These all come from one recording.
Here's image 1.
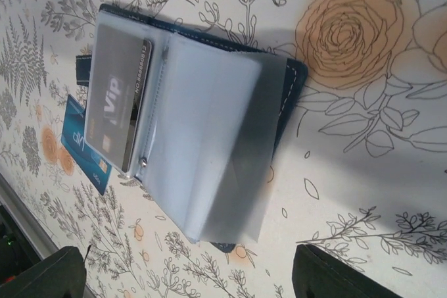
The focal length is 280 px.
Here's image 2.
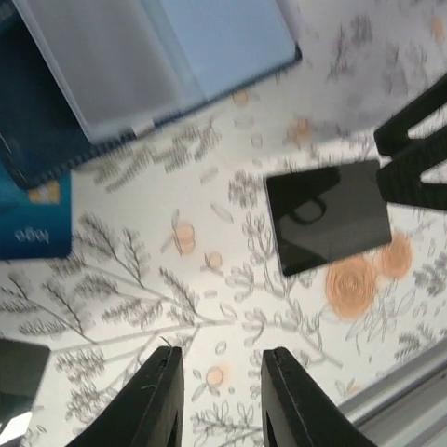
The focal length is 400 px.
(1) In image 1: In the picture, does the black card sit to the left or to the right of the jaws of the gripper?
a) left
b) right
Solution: a) left
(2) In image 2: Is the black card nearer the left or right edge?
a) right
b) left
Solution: a) right
